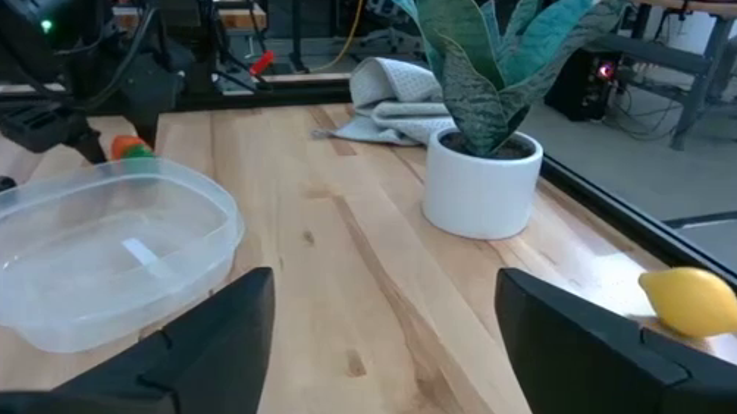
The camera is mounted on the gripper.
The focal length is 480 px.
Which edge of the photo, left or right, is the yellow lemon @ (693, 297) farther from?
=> Left.
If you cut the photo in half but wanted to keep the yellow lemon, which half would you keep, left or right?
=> Right.
